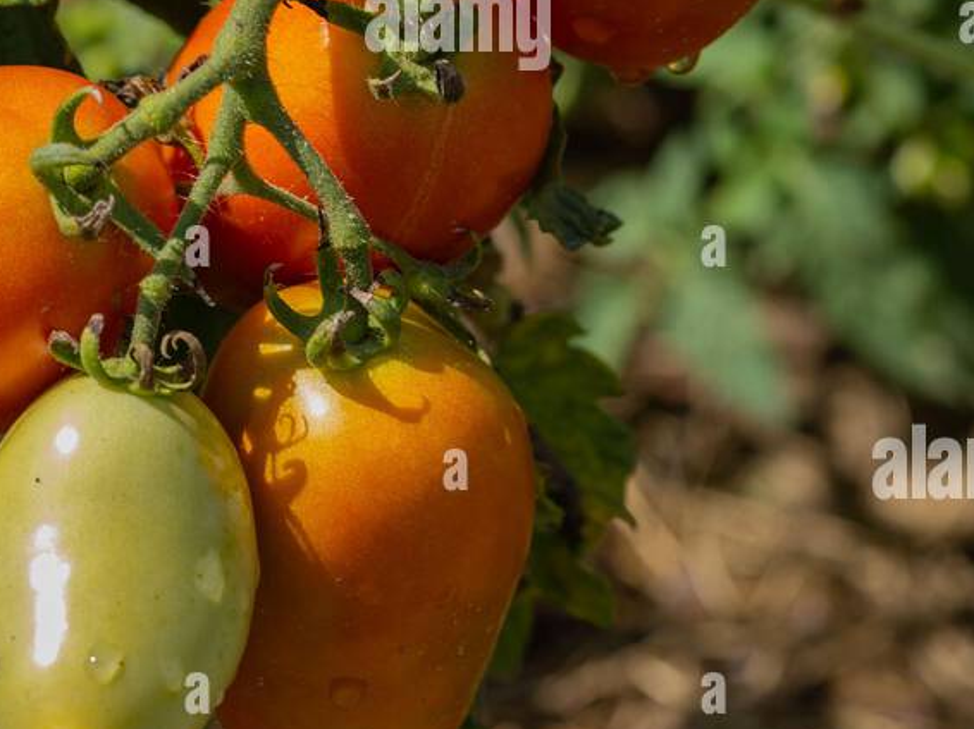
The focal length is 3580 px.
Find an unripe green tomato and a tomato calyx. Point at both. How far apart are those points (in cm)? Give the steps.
Unripe green tomato: pixel (100, 594), depth: about 46.3 cm
Tomato calyx: pixel (405, 36), depth: about 48.1 cm
Offset in the image plane: about 8.2 cm
Depth offset = 48.1 - 46.3 = 1.8 cm
Distance = sqrt(offset in the image plane^2 + depth offset^2) = sqrt(8.2^2 + 1.8^2) = 8.4 cm
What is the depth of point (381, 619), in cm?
48.7
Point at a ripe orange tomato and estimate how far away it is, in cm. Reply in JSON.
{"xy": [369, 551], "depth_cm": 48.4}
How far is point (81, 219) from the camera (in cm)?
48.5
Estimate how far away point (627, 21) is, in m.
0.514
